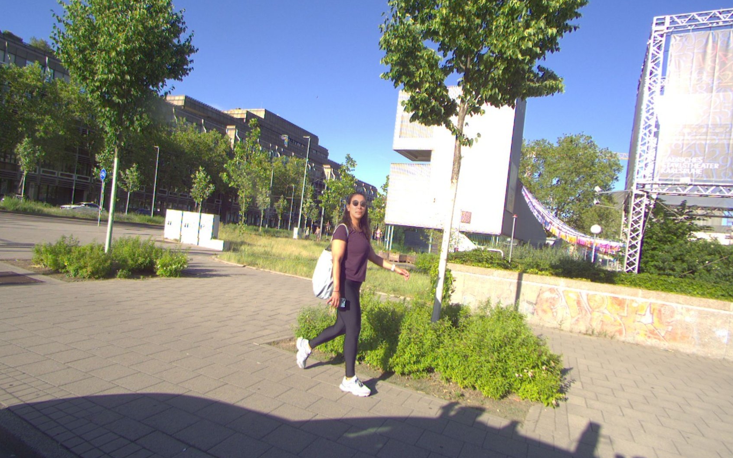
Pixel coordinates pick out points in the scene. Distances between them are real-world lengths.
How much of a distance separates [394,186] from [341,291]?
107ft

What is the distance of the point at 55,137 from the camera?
1947 inches

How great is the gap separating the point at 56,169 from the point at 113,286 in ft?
235

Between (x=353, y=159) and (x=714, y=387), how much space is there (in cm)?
3453

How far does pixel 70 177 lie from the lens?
6410 centimetres

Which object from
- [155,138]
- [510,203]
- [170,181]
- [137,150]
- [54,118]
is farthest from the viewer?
[170,181]

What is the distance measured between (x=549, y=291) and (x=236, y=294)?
5.90m

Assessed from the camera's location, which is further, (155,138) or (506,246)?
(506,246)

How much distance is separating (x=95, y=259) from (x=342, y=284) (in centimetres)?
613

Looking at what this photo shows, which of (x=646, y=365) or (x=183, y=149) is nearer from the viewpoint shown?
(x=646, y=365)

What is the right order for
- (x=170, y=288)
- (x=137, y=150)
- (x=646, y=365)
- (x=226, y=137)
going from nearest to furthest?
1. (x=646, y=365)
2. (x=170, y=288)
3. (x=137, y=150)
4. (x=226, y=137)

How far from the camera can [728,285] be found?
12.4 m

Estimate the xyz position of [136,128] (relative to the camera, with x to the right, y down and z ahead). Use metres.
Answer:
(-4.82, -2.02, 8.82)

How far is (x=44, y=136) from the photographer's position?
46.9 meters

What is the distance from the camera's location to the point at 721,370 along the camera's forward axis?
6421 millimetres

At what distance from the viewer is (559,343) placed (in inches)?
274

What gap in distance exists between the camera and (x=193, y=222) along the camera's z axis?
19173 mm

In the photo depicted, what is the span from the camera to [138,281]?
778 centimetres

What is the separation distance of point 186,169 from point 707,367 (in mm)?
76587

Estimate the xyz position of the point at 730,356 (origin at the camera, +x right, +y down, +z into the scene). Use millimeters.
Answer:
(5823, 1981, 7083)

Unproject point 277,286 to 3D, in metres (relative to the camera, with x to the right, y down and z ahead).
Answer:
(-1.92, 1.19, 9.08)

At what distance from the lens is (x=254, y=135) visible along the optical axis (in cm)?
2636

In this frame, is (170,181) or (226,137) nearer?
(170,181)
